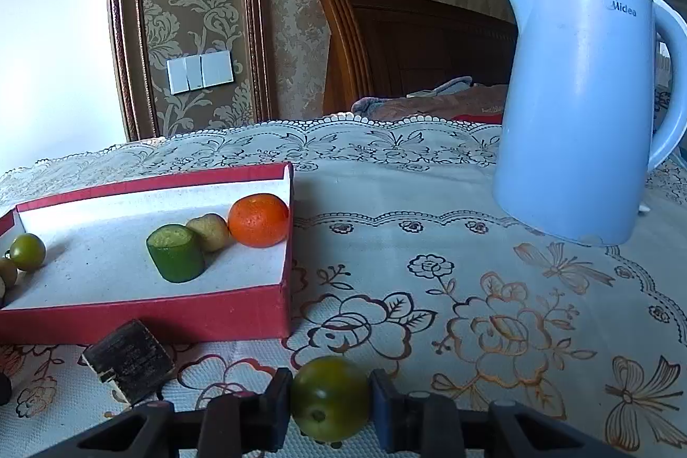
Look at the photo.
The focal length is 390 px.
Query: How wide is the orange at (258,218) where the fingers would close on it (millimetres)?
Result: 42 mm
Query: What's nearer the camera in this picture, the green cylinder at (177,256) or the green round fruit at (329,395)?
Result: Pretty sure it's the green round fruit.
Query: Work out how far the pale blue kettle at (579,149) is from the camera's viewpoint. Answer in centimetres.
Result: The camera is 24.5 cm from the pale blue kettle at (579,149).
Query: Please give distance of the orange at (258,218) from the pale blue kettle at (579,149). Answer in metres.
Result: 0.248 m or so.
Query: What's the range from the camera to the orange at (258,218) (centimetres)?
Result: I'd say 25.8 cm.
